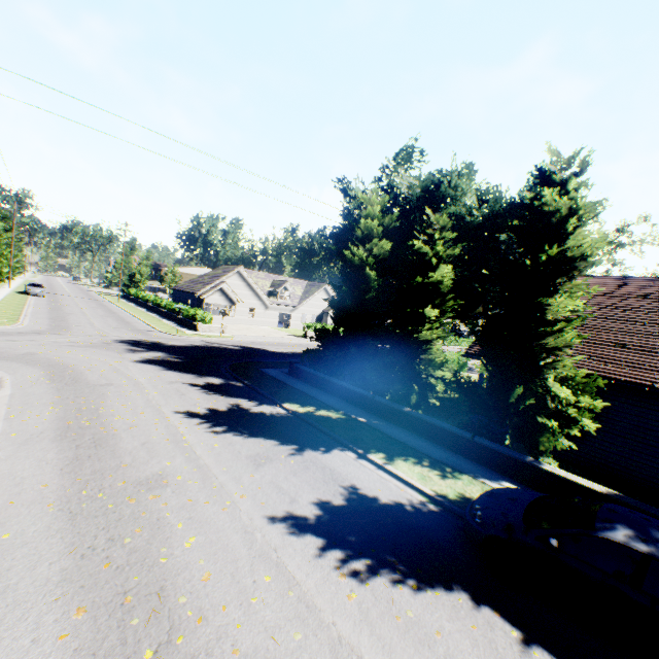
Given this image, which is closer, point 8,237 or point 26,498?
point 26,498

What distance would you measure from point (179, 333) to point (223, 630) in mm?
27351

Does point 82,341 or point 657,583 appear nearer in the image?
point 657,583

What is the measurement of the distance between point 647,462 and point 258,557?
42.1 feet

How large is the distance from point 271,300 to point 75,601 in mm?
44127

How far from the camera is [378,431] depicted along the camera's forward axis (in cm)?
1234

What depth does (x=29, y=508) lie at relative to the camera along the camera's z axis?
612 centimetres

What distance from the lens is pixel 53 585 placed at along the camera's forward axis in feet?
15.5

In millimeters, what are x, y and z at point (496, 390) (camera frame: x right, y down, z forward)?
(5356, 1961, 10547)

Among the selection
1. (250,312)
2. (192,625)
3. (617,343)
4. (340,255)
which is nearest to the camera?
(192,625)

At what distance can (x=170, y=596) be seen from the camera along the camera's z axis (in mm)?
4809

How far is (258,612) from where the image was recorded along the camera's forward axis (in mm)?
4773

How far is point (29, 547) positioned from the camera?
17.4ft

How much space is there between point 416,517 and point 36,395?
1270 cm

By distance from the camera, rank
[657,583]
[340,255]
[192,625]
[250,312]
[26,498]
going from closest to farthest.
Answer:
[192,625], [657,583], [26,498], [340,255], [250,312]

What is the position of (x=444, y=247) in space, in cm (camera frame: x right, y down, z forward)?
(519, -370, 1490)

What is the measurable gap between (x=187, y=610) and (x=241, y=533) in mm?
1647

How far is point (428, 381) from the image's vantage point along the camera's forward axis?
45.7 feet

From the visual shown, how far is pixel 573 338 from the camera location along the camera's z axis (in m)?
10.8

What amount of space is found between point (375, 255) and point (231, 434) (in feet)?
36.7

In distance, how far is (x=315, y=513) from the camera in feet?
23.6

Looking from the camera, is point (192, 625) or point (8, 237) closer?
point (192, 625)

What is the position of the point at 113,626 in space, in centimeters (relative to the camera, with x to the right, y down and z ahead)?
(-281, 387, 429)
